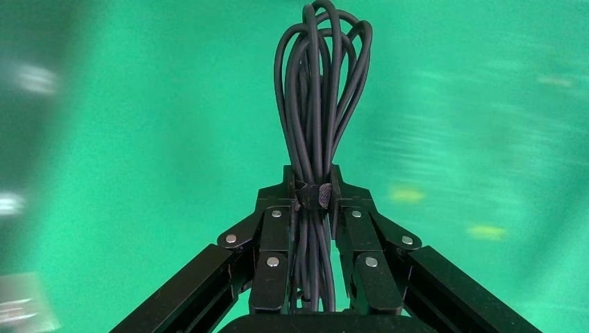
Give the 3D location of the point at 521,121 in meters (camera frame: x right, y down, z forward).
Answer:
(0.203, -0.044, 0.268)

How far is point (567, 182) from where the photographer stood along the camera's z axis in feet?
0.85

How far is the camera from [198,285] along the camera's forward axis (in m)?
0.09

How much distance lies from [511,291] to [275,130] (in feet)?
0.88

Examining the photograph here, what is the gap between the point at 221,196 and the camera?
0.30m

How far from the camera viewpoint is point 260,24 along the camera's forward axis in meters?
0.27

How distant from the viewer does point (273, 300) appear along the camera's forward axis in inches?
3.16

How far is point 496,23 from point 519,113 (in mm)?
83

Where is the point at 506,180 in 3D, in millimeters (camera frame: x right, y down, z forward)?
(194, 10, 275)

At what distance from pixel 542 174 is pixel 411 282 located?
245mm

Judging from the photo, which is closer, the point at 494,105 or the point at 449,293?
the point at 449,293

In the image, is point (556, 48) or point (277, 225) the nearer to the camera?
point (277, 225)

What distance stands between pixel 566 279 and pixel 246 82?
1.106 ft

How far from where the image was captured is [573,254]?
263 millimetres

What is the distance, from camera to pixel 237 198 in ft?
0.97

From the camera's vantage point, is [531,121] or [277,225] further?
[531,121]

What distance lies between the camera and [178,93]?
29.2cm

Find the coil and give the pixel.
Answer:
(319, 83)
